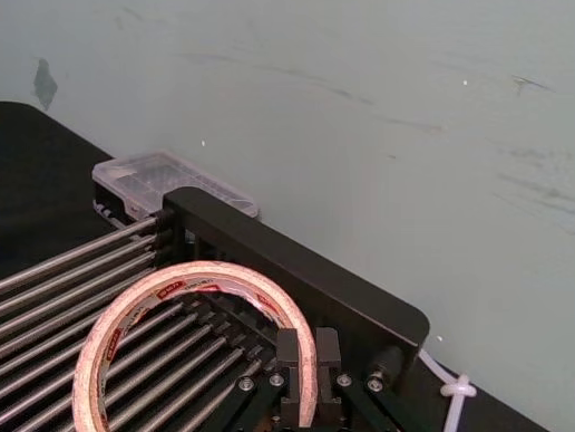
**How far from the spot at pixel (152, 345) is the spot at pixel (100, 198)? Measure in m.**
About 0.195 meters.

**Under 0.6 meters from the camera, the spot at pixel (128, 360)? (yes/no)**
yes

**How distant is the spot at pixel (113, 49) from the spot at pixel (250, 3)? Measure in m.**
I get 0.225 meters.

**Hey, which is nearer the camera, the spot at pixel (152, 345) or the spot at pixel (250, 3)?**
The spot at pixel (152, 345) is closest.

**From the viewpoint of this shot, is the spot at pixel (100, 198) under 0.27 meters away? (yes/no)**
no

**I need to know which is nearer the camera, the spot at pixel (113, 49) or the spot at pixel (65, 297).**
The spot at pixel (65, 297) is closer.

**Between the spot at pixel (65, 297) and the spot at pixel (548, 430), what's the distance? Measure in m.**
That's roughly 0.355 meters.

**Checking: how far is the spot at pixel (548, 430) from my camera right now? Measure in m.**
0.321 meters from the camera.

